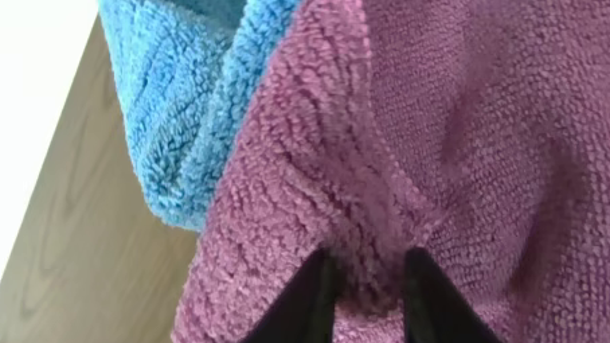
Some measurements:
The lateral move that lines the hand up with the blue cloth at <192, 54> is 4.9 cm left.
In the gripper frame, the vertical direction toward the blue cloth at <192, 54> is up.
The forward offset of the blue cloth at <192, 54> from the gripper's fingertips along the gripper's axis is 4.9 cm.
